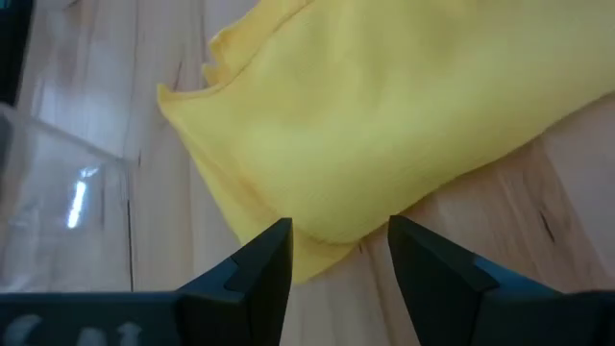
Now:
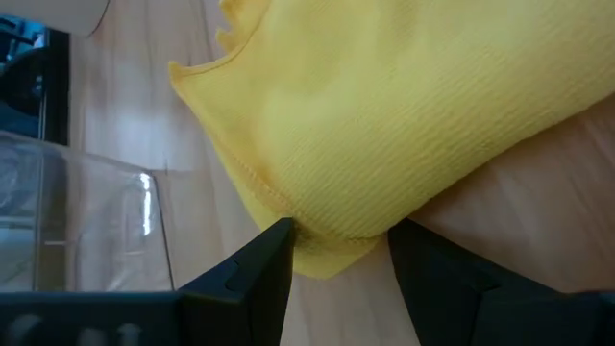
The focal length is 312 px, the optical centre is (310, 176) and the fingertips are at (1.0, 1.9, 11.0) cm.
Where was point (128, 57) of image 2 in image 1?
[108, 43]
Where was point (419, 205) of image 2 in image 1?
[388, 218]
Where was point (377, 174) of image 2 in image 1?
[357, 193]
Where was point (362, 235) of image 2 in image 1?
[340, 241]
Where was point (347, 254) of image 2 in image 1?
[326, 257]
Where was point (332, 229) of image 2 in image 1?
[314, 234]
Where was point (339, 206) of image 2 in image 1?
[321, 216]
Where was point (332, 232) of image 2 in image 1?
[313, 237]
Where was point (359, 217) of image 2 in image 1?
[339, 226]
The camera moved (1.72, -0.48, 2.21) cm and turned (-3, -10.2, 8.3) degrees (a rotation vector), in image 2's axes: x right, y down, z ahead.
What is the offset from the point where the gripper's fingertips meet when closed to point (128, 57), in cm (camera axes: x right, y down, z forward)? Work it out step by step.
In image 1: (108, 43)
Lens distortion: small
Corrected for the turn = (108, 43) rotated by (3, 10.2, -8.3) degrees = (160, 62)
Parallax in x = 160 - 128 = 32 px
Pixels from centre = 160 - 310 = -150 px
Depth = (focal length · move right - pixels from centre · move ahead) / parallax = (312 · 1.72 - (-150) · 2.21) / 32 = (536.64 - (-331.5)) / 32 = 868.14 / 32 = 27.1 cm
Right of the camera ≈ -16.0 cm
Down from the camera ≈ -10.5 cm
Offset = (right, down, depth) - fingertips = (-16.0, -10.5, 27.1) - (1.0, 1.9, 11.0) = (-17.0, -12.4, 16.1) cm
Between the fingers? no
